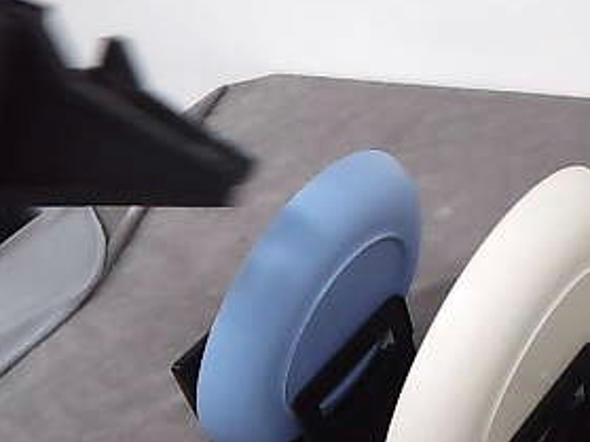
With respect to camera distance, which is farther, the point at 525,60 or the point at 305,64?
the point at 305,64

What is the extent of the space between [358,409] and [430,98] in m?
0.470

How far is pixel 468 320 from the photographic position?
0.388 metres

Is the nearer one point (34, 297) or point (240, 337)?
point (240, 337)

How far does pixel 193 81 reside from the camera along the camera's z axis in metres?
1.273

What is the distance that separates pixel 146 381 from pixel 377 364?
0.213 meters

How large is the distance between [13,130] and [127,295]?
506 millimetres

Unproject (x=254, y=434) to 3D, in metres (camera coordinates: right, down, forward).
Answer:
(-0.023, 0.120, 0.530)

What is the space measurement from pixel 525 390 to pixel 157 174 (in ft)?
0.678

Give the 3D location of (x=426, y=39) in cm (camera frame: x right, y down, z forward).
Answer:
(13.1, -18.1, 96.9)

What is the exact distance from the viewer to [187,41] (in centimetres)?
122.6

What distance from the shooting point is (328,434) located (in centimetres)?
56.2

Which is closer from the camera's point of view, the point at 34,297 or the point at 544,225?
the point at 544,225

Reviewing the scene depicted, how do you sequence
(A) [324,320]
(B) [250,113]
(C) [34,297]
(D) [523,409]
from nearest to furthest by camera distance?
(D) [523,409] → (A) [324,320] → (C) [34,297] → (B) [250,113]

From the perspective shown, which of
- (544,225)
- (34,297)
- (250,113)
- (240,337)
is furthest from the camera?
(250,113)

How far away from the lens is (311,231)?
490 millimetres

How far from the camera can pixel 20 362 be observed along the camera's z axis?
80.4cm

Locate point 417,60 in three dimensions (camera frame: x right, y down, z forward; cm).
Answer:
(12.6, -16.4, 99.0)

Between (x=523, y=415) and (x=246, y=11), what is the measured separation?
2.493ft

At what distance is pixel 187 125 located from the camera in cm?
35.9

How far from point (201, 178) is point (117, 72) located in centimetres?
5.8

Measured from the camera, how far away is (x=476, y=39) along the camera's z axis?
92.5cm

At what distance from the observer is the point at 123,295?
0.843 metres
